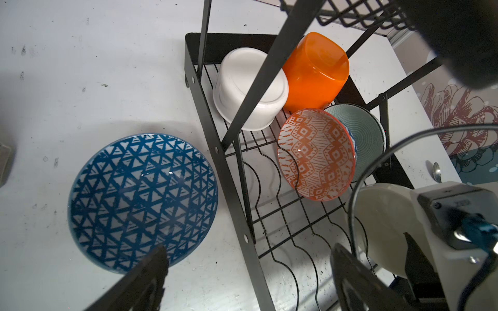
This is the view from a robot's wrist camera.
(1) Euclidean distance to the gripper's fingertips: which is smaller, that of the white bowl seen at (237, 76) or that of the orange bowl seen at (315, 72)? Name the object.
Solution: white bowl
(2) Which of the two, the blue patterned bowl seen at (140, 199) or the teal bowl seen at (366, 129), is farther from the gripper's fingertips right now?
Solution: teal bowl
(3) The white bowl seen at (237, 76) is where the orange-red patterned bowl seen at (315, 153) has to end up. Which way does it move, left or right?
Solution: left
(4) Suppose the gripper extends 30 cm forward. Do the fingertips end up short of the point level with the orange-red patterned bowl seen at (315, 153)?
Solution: No
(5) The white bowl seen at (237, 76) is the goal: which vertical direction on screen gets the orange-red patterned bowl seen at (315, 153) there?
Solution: up
